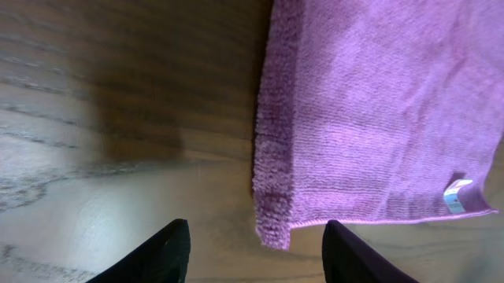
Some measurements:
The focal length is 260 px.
**Sliding the white tag located at [455, 207] straight sideways out of the frame, which way is the longer trip, left or right?**
left

**Of the left or right border of the picture, which does the cloth located at [380, 125] sit nearer to?**
right

**To move the cloth located at [380, 125] farther from the frame's centre, would a left or right pan of the camera help?**
left

